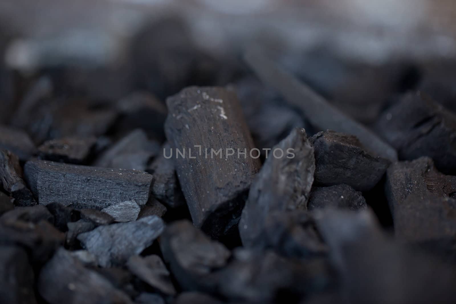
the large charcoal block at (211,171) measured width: 36 mm
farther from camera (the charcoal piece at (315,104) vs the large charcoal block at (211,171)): The charcoal piece
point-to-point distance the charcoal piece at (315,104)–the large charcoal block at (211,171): 90 mm
